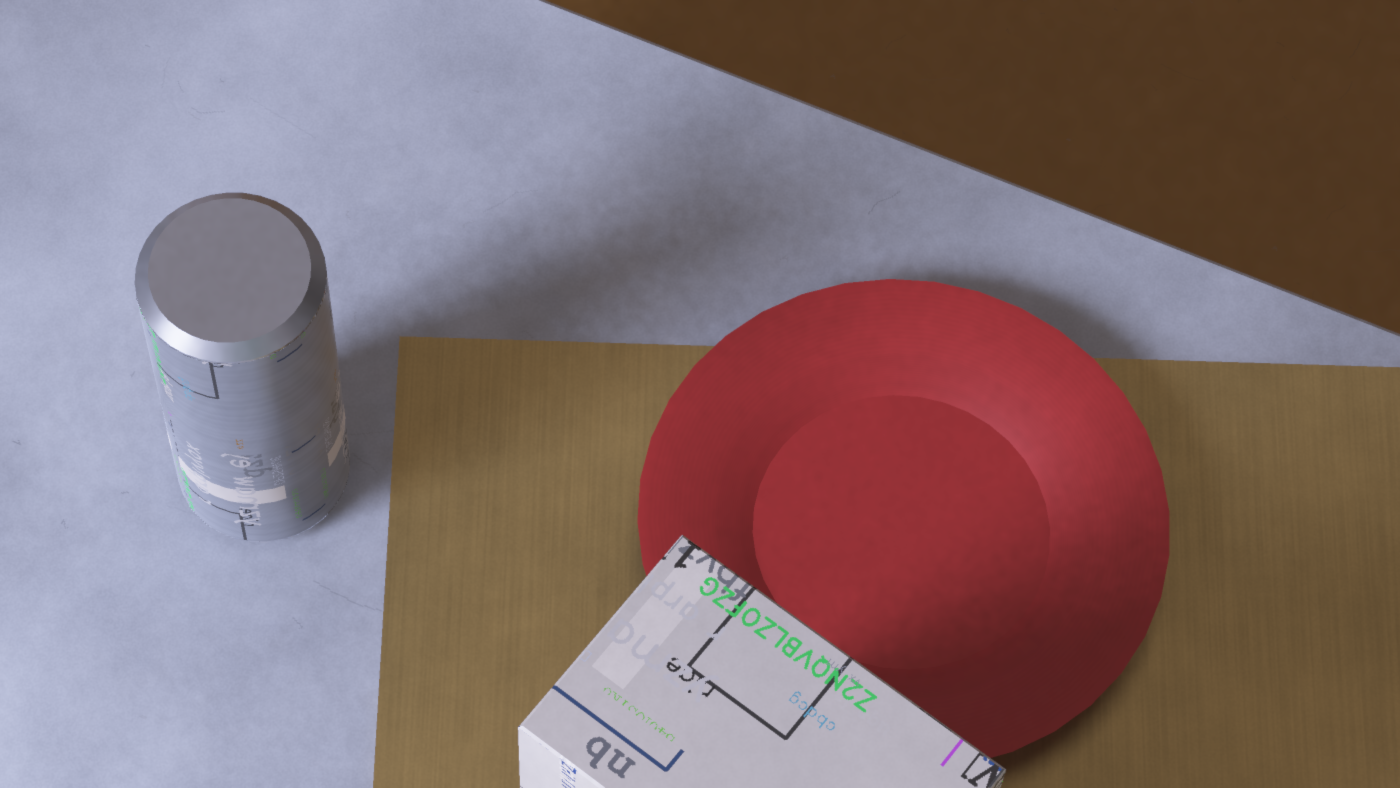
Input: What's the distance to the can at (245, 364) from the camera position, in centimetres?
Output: ~102.6cm.
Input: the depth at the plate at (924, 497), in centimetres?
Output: ~115.1cm.
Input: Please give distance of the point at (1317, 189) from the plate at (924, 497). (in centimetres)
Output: ~92.0cm.
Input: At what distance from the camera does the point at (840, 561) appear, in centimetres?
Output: ~114.1cm.
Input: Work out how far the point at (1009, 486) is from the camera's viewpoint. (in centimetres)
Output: ~115.3cm.
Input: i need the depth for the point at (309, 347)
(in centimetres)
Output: ~104.1cm.
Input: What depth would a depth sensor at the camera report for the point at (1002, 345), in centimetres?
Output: ~116.5cm.
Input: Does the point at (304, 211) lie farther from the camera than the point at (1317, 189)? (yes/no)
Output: No.
